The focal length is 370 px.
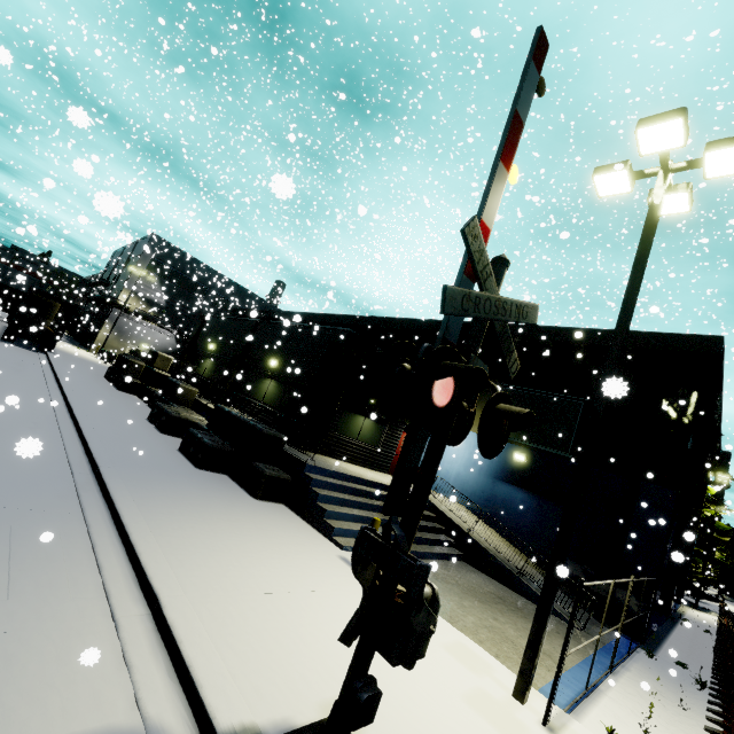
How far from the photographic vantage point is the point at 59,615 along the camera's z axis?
4121 mm

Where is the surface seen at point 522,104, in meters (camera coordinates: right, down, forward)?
(1.64, -2.77, 3.88)

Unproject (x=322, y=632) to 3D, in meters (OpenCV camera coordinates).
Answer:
(-0.64, 3.83, 5.29)

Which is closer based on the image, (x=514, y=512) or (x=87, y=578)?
(x=87, y=578)

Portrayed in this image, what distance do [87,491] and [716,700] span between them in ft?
50.8

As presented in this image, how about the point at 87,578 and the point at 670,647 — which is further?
the point at 670,647

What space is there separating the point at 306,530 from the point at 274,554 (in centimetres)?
230

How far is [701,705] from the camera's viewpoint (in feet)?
27.8

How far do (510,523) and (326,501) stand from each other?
9.78 meters

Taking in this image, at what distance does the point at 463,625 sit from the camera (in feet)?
25.6

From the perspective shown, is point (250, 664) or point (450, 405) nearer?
point (450, 405)

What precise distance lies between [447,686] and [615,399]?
45.9ft

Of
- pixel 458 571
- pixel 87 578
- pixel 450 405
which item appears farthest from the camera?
pixel 458 571

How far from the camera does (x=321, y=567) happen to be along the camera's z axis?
7570 mm

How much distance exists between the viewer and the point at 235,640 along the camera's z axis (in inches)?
174

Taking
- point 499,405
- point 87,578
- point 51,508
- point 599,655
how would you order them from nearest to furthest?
point 499,405 → point 87,578 → point 51,508 → point 599,655

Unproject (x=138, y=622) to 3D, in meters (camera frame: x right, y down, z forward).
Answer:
(-2.73, 3.04, 4.37)

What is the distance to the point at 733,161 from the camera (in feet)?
21.4

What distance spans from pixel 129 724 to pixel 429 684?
3.69 m

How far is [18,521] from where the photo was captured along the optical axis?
5.56 meters

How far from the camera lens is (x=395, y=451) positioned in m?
18.0

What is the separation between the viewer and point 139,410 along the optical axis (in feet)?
56.4

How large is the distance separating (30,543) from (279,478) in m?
6.13
